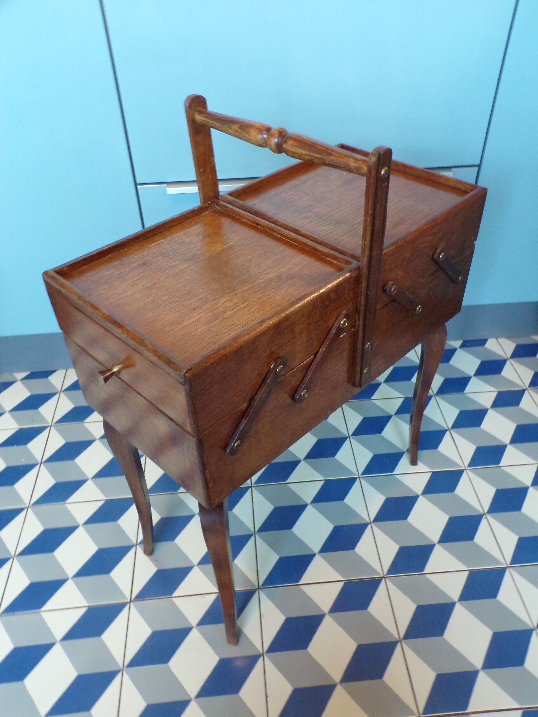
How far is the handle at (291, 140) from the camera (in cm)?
61.7
